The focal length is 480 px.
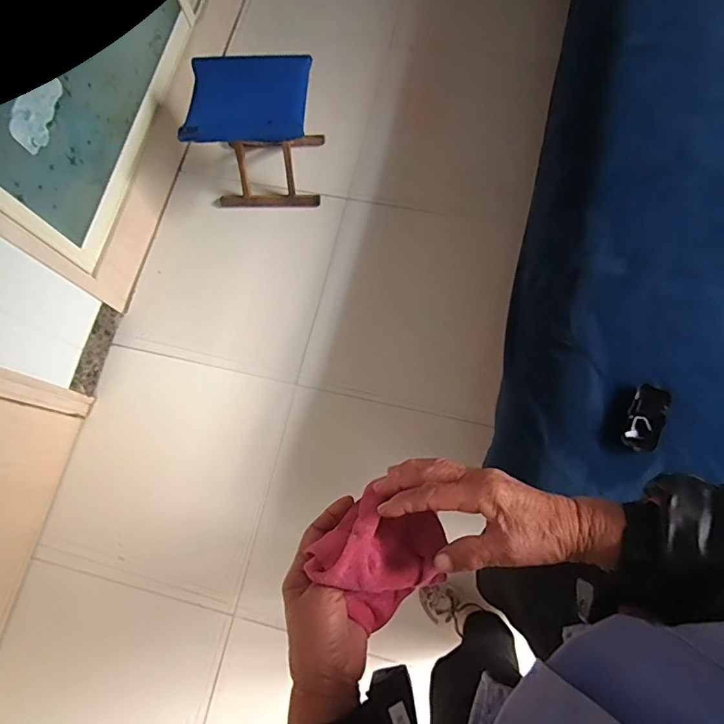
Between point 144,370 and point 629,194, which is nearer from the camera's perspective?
point 629,194

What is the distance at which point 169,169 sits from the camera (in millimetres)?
1511

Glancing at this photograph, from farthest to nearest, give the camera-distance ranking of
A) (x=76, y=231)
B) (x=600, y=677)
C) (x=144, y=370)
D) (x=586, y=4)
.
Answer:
(x=144, y=370), (x=76, y=231), (x=586, y=4), (x=600, y=677)

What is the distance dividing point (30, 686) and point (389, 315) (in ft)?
4.292

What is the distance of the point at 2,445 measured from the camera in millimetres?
1083

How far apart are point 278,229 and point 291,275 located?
0.158 meters

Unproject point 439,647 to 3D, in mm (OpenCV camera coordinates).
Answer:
(188, 694, 1166)

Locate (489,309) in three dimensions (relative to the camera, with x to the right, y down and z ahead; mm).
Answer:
(350, -143, 1314)

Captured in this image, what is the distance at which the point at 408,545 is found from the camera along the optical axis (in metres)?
0.402

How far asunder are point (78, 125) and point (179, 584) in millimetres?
1236

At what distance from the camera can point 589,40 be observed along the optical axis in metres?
1.070

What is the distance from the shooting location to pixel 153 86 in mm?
1450

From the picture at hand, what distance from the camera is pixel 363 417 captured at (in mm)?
1349

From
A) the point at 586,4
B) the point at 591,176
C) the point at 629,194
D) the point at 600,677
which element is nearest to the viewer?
the point at 600,677

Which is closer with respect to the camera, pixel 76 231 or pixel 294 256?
pixel 76 231

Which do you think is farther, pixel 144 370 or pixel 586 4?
pixel 144 370

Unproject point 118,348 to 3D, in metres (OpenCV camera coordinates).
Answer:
(-0.718, -0.039, 1.415)

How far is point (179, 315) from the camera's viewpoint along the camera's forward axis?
1.507 metres

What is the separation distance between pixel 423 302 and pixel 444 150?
19.93 inches

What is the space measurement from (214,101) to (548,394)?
111.2cm

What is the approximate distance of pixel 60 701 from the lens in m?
1.213

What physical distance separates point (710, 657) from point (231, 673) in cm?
122.4

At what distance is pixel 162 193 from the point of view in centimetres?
149.7
